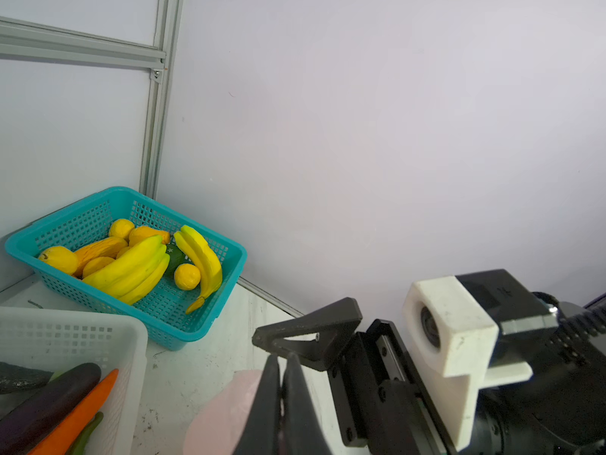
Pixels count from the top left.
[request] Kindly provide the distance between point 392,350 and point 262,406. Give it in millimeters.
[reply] 138
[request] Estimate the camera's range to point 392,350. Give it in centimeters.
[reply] 18.3
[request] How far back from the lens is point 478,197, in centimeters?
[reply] 52.0
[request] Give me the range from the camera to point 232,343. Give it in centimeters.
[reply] 53.4
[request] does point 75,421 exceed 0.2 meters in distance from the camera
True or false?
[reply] true
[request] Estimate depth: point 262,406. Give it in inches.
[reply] 2.7
